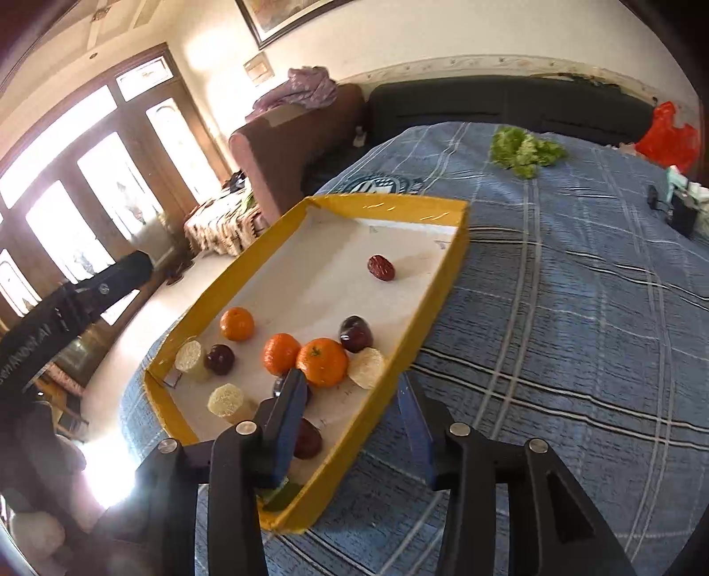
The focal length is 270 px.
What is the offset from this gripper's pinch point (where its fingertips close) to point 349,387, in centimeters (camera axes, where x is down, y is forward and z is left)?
(2.3, 6.4, 0.1)

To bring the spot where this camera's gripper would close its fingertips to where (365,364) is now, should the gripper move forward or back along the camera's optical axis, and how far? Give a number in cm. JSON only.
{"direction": "forward", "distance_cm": 5.6}

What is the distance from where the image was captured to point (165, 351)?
240mm

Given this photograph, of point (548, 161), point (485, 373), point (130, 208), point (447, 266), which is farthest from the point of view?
point (130, 208)

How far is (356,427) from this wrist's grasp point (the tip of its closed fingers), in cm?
3.2

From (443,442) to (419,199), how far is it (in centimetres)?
25.5

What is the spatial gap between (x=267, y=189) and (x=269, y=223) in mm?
271

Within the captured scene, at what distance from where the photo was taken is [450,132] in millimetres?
477

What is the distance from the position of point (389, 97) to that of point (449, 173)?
1331 mm

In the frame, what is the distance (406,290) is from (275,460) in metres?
0.197

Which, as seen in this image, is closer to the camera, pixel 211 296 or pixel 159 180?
pixel 211 296

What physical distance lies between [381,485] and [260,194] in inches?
56.56

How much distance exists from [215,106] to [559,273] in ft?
11.187

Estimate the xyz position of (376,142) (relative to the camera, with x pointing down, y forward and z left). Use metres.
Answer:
(-0.960, 1.391, -0.153)

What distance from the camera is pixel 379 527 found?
122 millimetres

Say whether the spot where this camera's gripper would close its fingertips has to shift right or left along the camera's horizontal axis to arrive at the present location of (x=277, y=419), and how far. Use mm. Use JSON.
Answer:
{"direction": "left", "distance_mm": 25}

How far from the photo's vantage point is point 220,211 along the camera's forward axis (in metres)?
1.897

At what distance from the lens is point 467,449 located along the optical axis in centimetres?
6.5

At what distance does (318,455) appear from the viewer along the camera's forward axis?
163 mm

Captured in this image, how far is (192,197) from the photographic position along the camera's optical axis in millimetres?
2512

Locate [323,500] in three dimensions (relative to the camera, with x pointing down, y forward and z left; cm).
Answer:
(11.5, 13.1, 1.6)

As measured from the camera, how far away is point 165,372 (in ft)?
0.781

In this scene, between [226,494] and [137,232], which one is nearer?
[226,494]

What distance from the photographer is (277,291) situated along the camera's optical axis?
0.969 ft

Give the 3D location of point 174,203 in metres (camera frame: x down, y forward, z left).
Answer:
(-1.127, 2.384, 1.930)

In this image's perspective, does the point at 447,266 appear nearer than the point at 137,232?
Yes

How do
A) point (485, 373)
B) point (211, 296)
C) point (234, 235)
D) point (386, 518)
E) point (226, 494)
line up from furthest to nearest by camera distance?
point (234, 235), point (211, 296), point (485, 373), point (386, 518), point (226, 494)
